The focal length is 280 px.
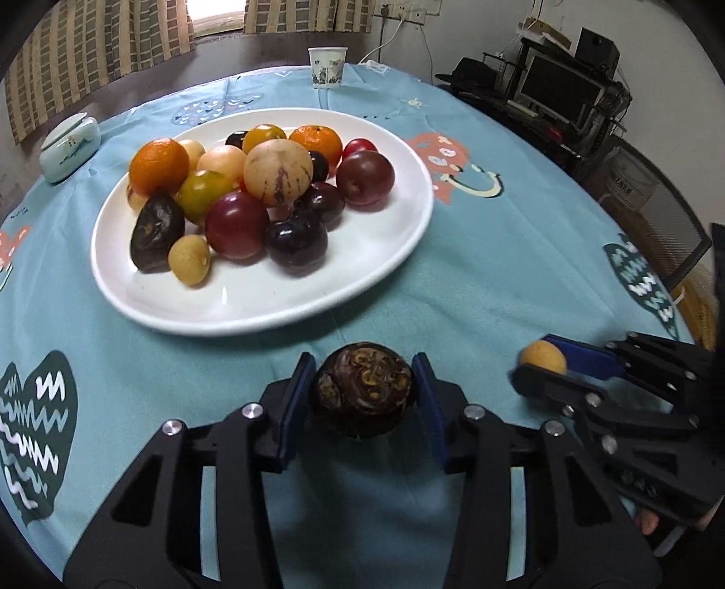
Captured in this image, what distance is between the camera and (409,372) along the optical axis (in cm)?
10.8

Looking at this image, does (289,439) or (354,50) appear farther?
(354,50)

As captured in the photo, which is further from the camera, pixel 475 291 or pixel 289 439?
pixel 475 291

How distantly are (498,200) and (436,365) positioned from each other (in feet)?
0.60

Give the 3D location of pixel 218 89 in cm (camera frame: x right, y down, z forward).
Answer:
(-28.9, -40.0, 39.8)

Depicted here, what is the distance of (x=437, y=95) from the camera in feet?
1.32

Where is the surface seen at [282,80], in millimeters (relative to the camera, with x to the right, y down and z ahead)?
(-156, -408, 422)

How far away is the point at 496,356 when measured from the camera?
14.3 centimetres

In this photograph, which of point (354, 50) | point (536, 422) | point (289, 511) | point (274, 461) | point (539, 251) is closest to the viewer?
point (274, 461)

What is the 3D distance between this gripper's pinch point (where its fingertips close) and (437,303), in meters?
0.06

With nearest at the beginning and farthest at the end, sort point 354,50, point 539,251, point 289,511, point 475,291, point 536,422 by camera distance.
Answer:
point 289,511 → point 536,422 → point 475,291 → point 539,251 → point 354,50

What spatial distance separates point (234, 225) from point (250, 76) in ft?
1.84

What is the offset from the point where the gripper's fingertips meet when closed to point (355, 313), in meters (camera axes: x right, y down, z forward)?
(-0.003, -0.021, 0.020)

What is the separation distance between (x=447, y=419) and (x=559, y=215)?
10.62 inches

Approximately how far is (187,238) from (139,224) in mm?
44

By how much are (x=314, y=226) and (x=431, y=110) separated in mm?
345

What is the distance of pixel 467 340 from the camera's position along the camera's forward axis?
14.8 centimetres

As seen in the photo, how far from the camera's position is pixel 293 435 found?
0.08 meters

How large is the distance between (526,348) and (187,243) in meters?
0.20

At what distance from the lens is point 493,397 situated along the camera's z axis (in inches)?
5.04

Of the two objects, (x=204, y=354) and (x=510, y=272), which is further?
(x=510, y=272)

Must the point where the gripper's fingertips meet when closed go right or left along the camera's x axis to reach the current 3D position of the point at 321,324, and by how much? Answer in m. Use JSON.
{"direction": "left", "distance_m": 0.021}

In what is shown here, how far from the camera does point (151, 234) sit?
129 mm

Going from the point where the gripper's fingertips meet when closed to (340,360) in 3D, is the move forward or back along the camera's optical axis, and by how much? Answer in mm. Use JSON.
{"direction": "back", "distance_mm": 24}

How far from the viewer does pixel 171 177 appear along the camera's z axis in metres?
0.14

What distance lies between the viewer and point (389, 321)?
0.15 m

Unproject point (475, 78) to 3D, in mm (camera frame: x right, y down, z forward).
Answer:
(493, -916, 888)
